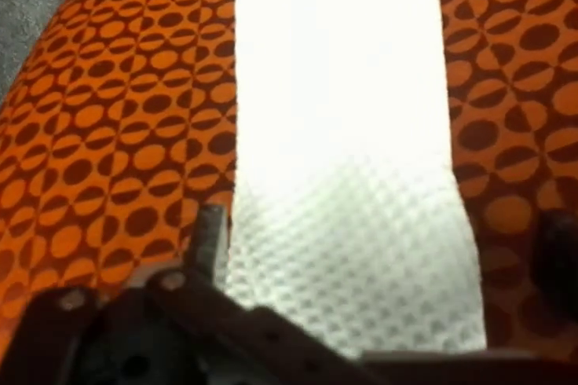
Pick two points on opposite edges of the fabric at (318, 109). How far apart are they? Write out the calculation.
Actual size ≈ 7.3 cm
Edge pixels: (237, 115), (448, 102)
Apparent size = √((448 - 237)² + (115 - 102)²) = 211 px
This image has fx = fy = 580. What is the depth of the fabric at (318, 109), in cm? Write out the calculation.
Distance = focal length × actual size / apparent size = 580 × 7.3 / 211 = 20.1 cm
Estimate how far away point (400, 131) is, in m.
0.19
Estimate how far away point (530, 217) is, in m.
0.17
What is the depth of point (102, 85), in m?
0.27
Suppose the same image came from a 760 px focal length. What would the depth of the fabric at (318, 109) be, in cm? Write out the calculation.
Distance = focal length × actual size / apparent size = 760 × 7.3 / 211 = 26.3 cm
